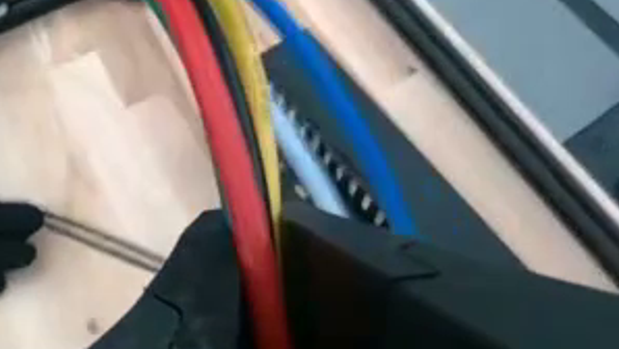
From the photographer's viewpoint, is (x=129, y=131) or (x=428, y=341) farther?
(x=129, y=131)

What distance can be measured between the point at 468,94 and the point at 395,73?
0.057 meters

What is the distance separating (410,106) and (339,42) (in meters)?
0.080

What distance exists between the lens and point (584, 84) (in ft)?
5.195

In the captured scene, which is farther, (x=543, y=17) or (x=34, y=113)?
(x=543, y=17)

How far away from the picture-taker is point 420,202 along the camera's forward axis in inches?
19.75

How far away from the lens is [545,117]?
153.0 cm

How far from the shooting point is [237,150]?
0.306 feet

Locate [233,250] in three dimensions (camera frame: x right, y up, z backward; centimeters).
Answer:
(-1.0, -1.0, -8.9)

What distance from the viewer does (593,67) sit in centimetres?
160.6

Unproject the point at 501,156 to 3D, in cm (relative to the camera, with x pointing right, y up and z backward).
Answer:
(13.9, 1.5, -53.1)

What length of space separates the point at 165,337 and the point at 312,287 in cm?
2.6

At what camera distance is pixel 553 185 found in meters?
0.510

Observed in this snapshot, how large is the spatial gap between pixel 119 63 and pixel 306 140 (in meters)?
0.170

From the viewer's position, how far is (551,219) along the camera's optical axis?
1.678ft

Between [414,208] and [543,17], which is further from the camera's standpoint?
[543,17]

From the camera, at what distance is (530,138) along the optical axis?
0.525m

